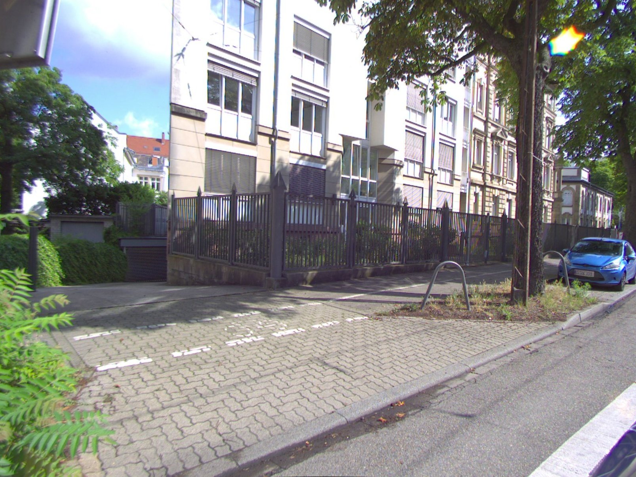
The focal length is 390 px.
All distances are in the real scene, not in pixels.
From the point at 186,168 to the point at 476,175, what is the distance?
21.9m

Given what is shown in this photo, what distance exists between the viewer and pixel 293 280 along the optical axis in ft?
29.0

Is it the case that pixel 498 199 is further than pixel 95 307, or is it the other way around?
pixel 498 199

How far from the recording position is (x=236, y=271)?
31.7 feet

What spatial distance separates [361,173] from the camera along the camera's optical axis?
2294cm

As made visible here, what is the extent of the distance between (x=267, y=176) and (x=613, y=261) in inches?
462

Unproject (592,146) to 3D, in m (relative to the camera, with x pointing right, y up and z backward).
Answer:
(13.04, 4.21, -18.50)

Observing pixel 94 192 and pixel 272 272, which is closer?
pixel 272 272

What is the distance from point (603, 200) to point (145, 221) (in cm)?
6114

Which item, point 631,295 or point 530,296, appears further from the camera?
point 631,295

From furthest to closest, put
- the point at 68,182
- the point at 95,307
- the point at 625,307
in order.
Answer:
the point at 68,182 → the point at 625,307 → the point at 95,307

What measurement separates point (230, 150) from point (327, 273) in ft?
23.1

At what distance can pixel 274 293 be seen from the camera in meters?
7.88

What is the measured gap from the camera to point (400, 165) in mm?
21677

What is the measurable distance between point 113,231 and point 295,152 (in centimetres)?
1467

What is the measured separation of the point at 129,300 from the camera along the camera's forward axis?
6759 millimetres

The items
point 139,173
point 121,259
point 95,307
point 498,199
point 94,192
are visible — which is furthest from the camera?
point 139,173

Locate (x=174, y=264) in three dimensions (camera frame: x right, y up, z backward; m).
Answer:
(-4.41, -0.79, -12.25)

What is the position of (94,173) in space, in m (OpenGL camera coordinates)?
(-17.20, 4.84, -30.58)

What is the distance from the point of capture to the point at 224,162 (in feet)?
46.8

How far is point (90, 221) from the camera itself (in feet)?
80.7

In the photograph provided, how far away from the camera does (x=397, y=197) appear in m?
21.6

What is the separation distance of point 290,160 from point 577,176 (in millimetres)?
46628
